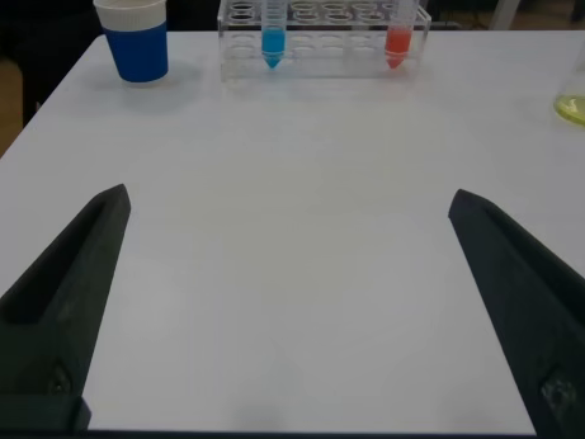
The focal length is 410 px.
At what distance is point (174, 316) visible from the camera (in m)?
0.254

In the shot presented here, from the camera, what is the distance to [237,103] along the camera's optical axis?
45.1 cm

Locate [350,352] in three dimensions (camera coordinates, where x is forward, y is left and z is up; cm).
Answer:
(24.6, -3.4, -7.8)

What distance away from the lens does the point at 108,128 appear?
1.320ft

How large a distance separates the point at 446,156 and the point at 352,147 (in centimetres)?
8.7

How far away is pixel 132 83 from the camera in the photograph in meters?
0.473

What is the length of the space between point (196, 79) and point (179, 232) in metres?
0.258

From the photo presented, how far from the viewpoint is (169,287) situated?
0.269 metres

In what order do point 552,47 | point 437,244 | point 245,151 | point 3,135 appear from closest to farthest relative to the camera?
point 437,244, point 245,151, point 552,47, point 3,135

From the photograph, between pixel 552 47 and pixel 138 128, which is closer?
pixel 138 128

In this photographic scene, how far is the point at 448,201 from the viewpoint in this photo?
0.350 metres

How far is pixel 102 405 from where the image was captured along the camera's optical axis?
211mm

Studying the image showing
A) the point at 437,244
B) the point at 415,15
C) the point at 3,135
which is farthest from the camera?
the point at 3,135

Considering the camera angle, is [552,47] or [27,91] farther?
[27,91]

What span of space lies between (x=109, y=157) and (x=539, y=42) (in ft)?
1.997

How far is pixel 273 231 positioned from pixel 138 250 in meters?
0.100

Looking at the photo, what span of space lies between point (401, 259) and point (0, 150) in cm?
185.0

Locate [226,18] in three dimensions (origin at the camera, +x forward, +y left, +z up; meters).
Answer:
(0.464, 0.076, 0.232)

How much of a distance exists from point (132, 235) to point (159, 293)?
61 millimetres

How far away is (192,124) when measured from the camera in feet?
1.357

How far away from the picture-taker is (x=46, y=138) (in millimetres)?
384

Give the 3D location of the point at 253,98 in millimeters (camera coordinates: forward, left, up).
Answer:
(460, 45, 137)

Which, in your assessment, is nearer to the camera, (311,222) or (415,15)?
(311,222)
